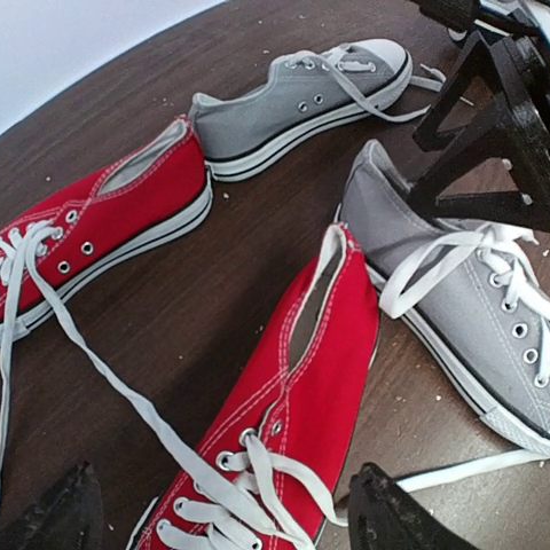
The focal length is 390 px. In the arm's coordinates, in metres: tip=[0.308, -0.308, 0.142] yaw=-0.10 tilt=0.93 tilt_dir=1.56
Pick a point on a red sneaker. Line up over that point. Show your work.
Red sneaker: at (150, 197)
Where the gripper would land: (246, 483)
Gap right in the picture: about -0.059 m
Gap up in the picture: about 0.171 m
Picture right, in the arm's axes = (cos(yaw), sin(yaw)) = (cos(-0.10), sin(-0.10)) = (0.995, -0.100)
Picture up, in the arm's axes = (-sin(yaw), cos(yaw)) = (0.100, 0.995)
Move = gap right * picture right + gap up * picture up = -0.059 * (0.995, -0.100) + 0.171 * (0.100, 0.995) = (-0.042, 0.176) m
New position = tip + move = (0.308, -0.308) + (-0.042, 0.176) = (0.266, -0.132) m
Distance to move = sqrt((-0.042)^2 + 0.176^2) = 0.181 m
Lined up already (within 0.02 m)? 0.181 >= 0.02, so no
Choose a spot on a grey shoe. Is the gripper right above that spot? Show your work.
Grey shoe: at (458, 281)
Where the gripper would land: (246, 483)
Gap right in the picture: about 0.123 m
Gap up in the picture: about 0.097 m
Picture right, in the arm's axes = (cos(yaw), sin(yaw)) = (cos(-0.10), sin(-0.10)) = (0.995, -0.100)
Picture up, in the arm's axes = (-sin(yaw), cos(yaw)) = (0.100, 0.995)
Move = gap right * picture right + gap up * picture up = 0.123 * (0.995, -0.100) + 0.097 * (0.100, 0.995) = (0.132, 0.084) m
New position = tip + move = (0.308, -0.308) + (0.132, 0.084) = (0.440, -0.224) m
Distance to move = sqrt(0.132^2 + 0.084^2) = 0.156 m
Lined up (within 0.02 m)? 0.156 >= 0.02, so no
